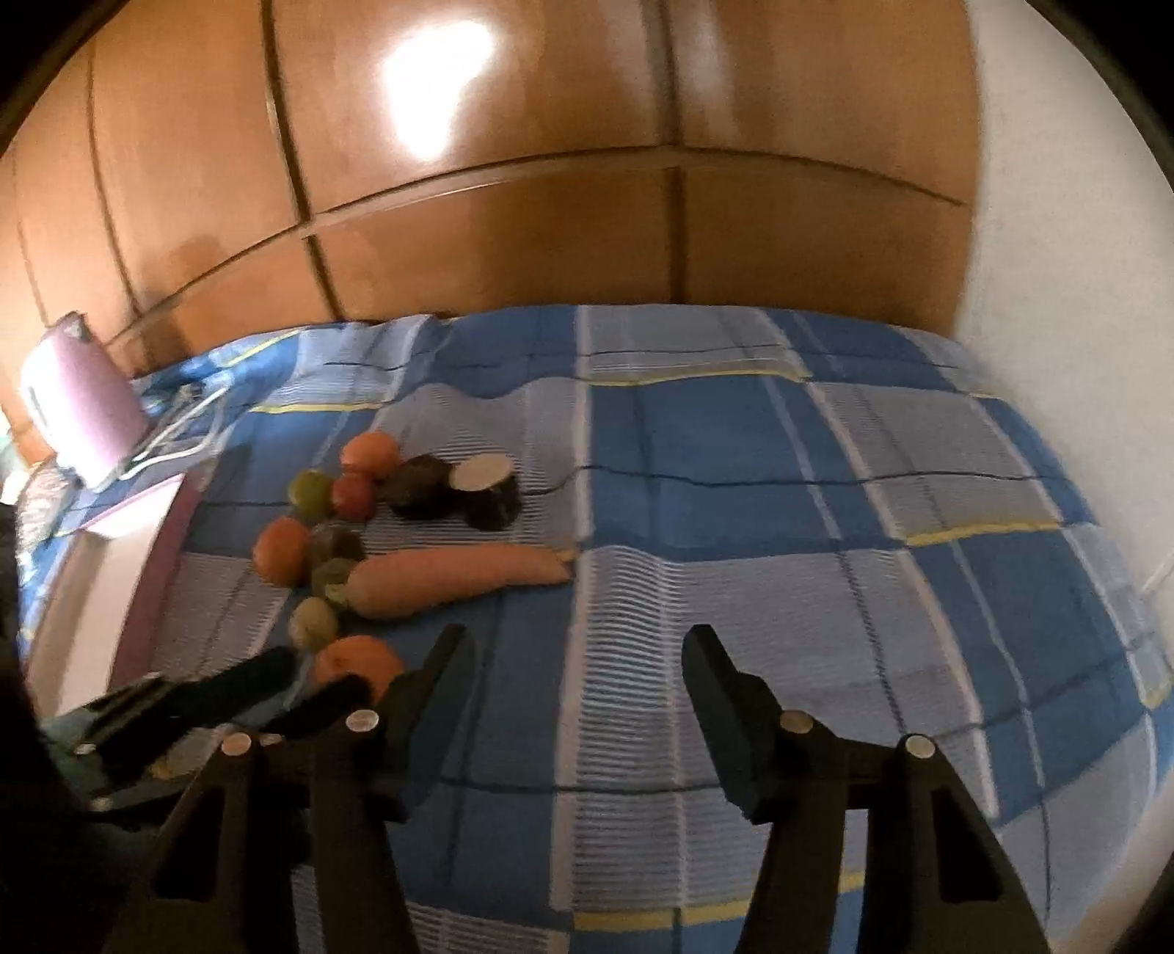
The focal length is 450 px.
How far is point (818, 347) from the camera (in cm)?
33.1
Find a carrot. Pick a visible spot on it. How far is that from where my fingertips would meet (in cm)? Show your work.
Where the fingertips would meet: at (580, 636), depth ~ 12.9 cm
Carrot: at (397, 584), depth ~ 18.5 cm
Ahead = object depth - fingertip depth = 18.5 - 12.9 = 5.6 cm
Right of the fingertips ~ -7.9 cm
Down from the fingertips ~ -0.5 cm
Straight-line distance = sqrt(ahead**2 + right**2 + down**2) = sqrt(5.6**2 + (-7.9)**2 + (-0.5)**2) = 9.7 cm
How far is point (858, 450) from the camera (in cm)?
24.3
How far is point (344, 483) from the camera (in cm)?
24.2
